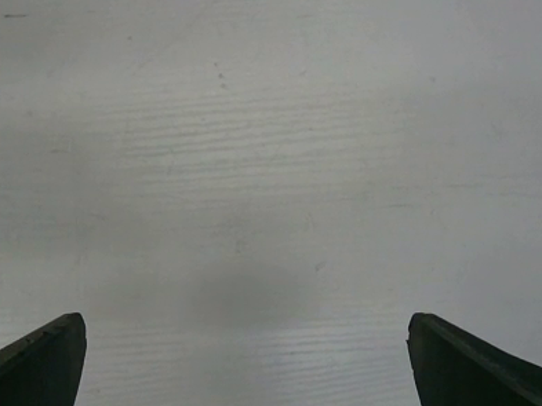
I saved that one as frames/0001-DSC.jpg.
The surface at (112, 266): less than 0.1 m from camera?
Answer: No.
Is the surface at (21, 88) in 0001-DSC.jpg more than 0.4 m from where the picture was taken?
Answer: No.
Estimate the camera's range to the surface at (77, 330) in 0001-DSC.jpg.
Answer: About 0.140 m.
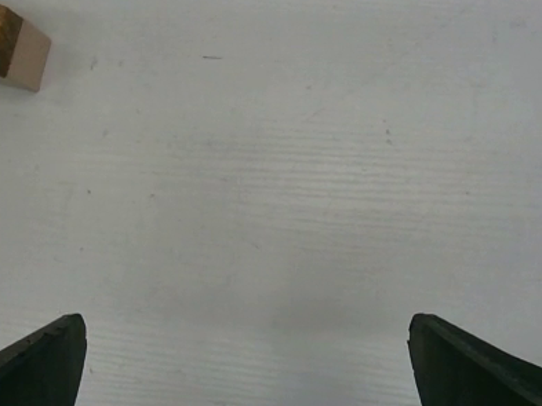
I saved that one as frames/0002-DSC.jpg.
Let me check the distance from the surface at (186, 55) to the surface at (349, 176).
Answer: About 0.101 m.
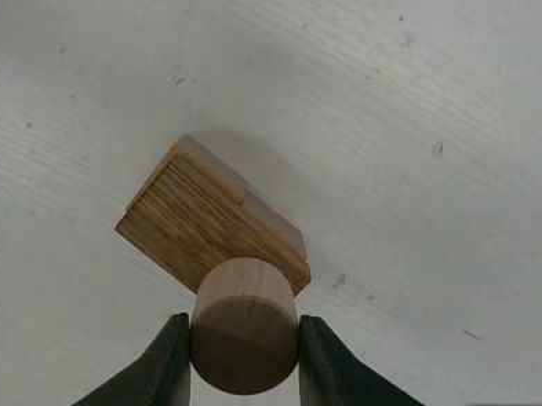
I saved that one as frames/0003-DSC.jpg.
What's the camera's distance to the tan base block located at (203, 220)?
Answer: About 0.169 m.
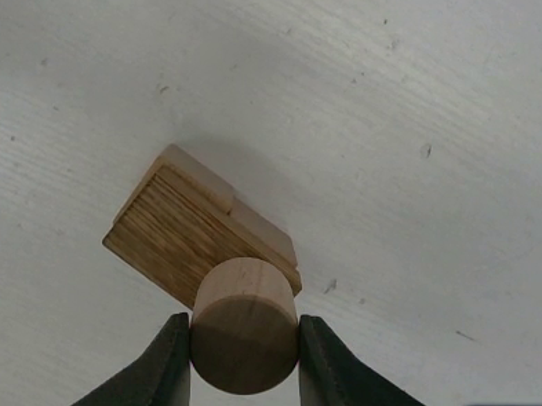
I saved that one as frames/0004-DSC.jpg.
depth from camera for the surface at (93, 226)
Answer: About 0.209 m.
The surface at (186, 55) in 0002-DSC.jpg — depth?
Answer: About 0.277 m.
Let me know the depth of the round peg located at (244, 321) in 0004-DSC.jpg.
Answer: About 0.133 m.
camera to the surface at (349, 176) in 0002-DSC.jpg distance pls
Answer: About 0.264 m.
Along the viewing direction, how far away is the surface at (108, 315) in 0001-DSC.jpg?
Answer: About 0.240 m.
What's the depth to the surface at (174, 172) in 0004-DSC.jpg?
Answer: About 0.173 m.
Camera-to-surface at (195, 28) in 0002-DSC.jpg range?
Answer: About 0.278 m.
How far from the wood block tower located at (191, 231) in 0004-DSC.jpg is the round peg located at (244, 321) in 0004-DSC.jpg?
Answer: About 0.044 m.
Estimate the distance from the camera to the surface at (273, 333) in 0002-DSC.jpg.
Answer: About 0.259 m.
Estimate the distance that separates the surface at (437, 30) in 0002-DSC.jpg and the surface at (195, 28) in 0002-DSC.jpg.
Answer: About 0.118 m.
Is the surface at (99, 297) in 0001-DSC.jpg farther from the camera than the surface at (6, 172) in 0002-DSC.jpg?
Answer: No.
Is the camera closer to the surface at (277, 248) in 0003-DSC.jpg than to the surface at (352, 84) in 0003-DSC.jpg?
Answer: Yes.
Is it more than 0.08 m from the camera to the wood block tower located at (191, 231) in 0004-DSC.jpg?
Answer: Yes.
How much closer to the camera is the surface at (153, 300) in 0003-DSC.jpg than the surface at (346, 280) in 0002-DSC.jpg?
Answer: 0.038 m.
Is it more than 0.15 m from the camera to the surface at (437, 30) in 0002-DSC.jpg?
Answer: Yes.
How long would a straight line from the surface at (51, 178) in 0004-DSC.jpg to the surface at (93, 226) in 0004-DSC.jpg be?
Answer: About 0.024 m.
